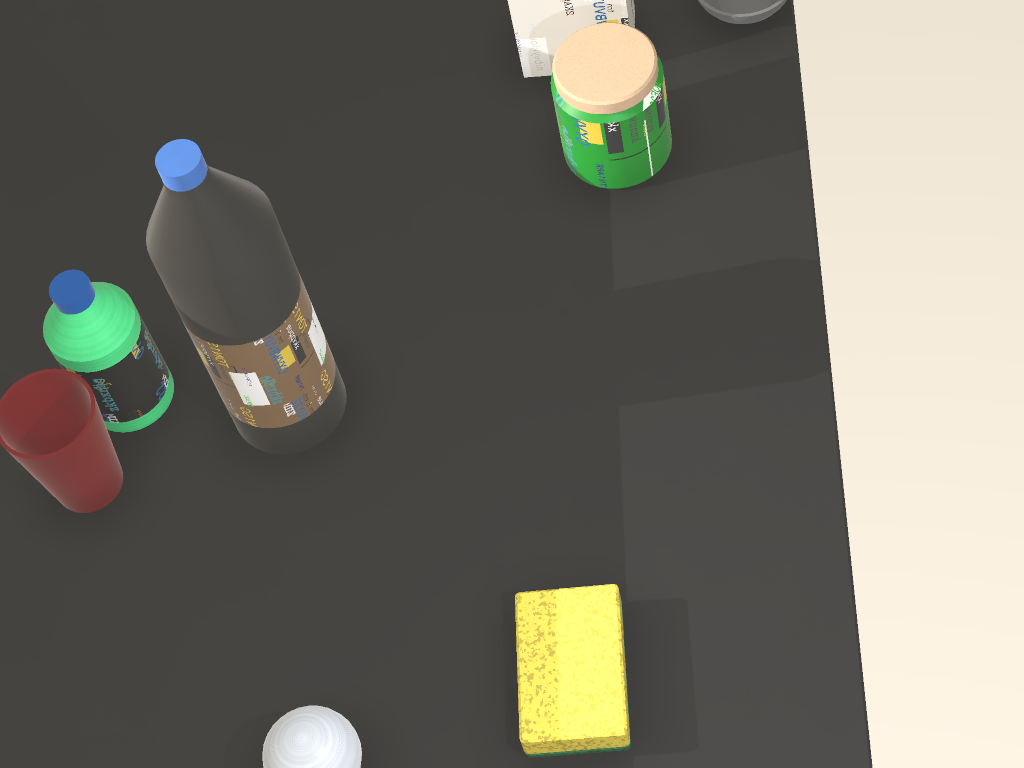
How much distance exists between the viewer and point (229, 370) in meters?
1.487

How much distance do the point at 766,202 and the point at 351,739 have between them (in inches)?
21.21

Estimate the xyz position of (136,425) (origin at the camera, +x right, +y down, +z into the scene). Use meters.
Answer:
(-0.286, 0.032, 1.610)

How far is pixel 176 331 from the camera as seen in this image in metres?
1.658

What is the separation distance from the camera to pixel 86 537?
5.162 feet

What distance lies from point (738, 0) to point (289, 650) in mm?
659

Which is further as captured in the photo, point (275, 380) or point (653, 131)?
point (653, 131)

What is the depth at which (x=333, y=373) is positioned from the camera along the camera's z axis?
1563 millimetres

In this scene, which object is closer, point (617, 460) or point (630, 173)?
point (617, 460)

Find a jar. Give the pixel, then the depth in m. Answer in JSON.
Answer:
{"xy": [611, 105], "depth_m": 1.579}

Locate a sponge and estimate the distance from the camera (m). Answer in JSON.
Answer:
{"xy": [572, 671], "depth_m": 1.430}

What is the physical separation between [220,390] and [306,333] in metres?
0.087

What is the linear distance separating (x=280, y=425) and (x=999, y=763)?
96.9 centimetres

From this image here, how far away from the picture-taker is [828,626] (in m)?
1.454

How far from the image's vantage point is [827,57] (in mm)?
2652

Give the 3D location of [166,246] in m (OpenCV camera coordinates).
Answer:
(-0.226, -0.090, 1.385)

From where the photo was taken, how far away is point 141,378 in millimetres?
1573

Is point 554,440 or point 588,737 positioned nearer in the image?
point 588,737

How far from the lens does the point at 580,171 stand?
5.450 feet
